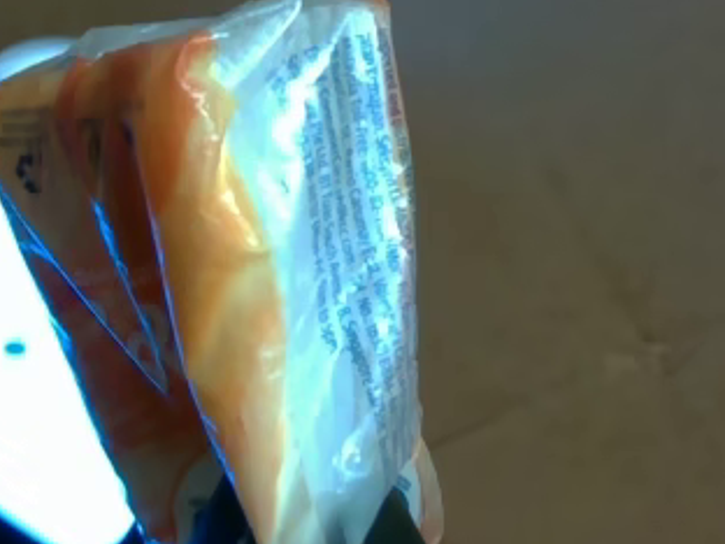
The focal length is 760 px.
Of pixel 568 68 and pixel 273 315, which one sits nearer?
pixel 273 315

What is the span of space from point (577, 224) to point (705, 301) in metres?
0.046

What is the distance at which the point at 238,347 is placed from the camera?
0.228 ft

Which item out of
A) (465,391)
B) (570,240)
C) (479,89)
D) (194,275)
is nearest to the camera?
(194,275)

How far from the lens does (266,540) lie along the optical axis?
7.2 centimetres

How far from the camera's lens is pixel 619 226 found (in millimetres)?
214

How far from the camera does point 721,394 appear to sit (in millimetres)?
245

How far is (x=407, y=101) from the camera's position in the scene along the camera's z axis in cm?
20.3

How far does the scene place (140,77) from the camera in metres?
0.067

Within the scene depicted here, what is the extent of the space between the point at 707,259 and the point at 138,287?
18.4 centimetres

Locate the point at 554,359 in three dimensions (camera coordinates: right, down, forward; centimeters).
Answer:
(6.2, 2.8, 24.8)

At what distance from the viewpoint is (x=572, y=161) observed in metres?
0.205

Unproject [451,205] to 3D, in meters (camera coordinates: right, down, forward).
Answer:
(0.026, -0.019, 0.220)

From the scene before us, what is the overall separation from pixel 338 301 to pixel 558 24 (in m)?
0.132

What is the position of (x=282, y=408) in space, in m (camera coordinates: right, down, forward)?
(-0.008, 0.013, 0.072)

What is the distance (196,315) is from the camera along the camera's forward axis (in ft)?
0.225

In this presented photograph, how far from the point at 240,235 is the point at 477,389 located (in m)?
0.205

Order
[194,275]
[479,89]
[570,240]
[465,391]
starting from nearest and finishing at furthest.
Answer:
[194,275] < [479,89] < [570,240] < [465,391]

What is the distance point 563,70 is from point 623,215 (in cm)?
4.7

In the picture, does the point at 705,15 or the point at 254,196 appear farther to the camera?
the point at 705,15

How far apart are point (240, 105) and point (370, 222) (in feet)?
0.074

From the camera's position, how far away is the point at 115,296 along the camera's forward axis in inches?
3.14

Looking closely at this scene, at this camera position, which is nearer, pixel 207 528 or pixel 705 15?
pixel 207 528
